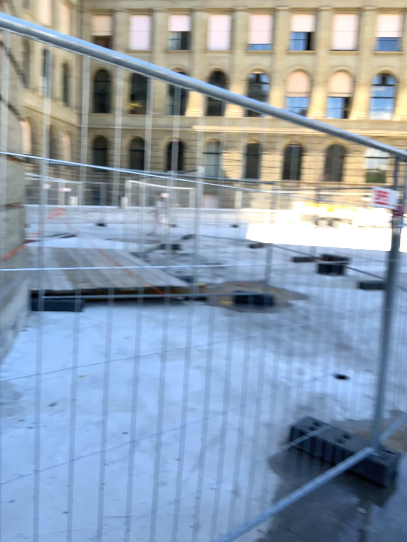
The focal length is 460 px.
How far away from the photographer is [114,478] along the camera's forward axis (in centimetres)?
262

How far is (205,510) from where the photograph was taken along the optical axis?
2.44 metres

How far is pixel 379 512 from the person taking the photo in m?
2.51

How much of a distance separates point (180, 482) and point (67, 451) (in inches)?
29.8

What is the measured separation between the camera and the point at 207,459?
2871 millimetres

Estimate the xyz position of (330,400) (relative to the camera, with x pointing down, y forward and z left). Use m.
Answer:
(1.08, 3.77, -1.04)

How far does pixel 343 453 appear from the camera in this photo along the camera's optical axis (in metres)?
2.96

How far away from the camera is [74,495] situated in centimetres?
246

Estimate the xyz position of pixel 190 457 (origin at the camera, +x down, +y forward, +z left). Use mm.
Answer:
(1185, 2877, 86)

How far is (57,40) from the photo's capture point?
3.78 feet

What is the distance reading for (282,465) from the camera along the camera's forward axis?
289 cm

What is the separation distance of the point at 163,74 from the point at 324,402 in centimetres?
312

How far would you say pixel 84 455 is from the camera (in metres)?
2.82

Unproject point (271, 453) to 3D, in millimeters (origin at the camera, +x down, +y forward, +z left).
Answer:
(1214, 3014, -442)
